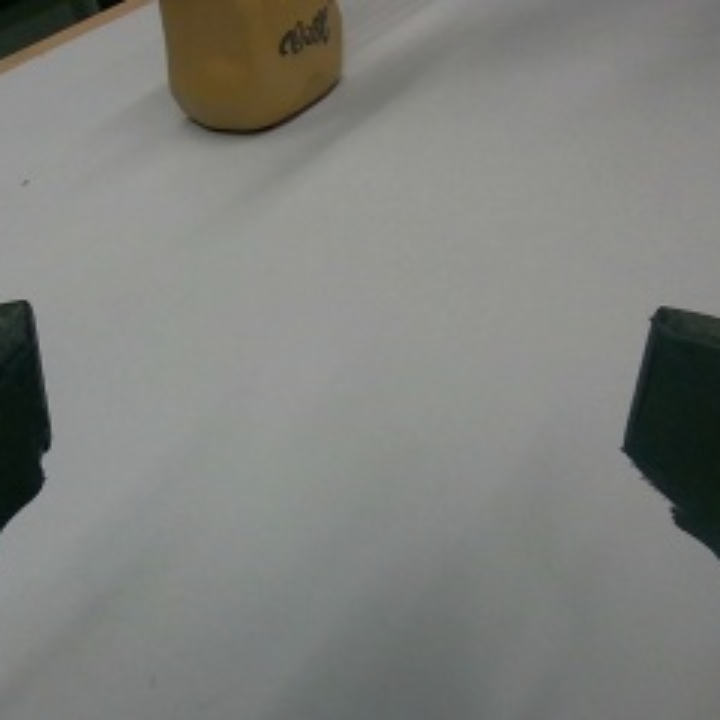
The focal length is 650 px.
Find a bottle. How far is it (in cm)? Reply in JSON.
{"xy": [253, 49], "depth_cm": 26.6}
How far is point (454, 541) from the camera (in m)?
0.14
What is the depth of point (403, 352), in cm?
18.5
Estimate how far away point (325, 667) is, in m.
0.13
